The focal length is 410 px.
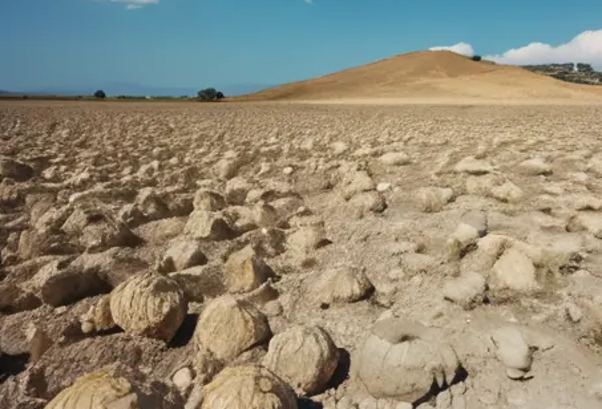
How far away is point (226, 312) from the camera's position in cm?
169

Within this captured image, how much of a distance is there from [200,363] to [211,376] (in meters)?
0.07

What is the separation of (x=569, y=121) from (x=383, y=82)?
25000mm

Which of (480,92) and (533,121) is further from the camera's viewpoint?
(480,92)

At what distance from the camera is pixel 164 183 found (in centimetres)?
422

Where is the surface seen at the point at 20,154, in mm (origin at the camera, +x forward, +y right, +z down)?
(6371, -3788, -733)

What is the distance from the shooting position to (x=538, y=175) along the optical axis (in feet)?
12.4

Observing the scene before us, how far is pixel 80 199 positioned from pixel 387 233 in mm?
2371

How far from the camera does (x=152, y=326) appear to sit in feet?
5.72

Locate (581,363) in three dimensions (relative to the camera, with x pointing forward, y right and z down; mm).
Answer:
(1359, 1001, 565)

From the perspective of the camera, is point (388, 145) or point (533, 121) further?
point (533, 121)

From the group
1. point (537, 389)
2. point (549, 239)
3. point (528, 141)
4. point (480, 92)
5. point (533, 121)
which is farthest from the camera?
point (480, 92)

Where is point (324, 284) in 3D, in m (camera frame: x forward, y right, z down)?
(1.99, 0.13, 0.38)

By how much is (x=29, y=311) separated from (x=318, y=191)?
2365 mm

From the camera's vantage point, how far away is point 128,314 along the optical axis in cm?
179

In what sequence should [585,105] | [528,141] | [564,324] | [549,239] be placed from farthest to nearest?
[585,105] > [528,141] > [549,239] > [564,324]

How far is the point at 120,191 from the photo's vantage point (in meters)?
3.86

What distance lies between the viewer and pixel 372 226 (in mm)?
2853

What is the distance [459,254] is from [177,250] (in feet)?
5.14

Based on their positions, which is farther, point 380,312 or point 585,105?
point 585,105

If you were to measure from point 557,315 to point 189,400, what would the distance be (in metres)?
1.45

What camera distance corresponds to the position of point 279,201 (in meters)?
3.49

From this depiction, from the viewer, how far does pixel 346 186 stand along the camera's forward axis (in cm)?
367
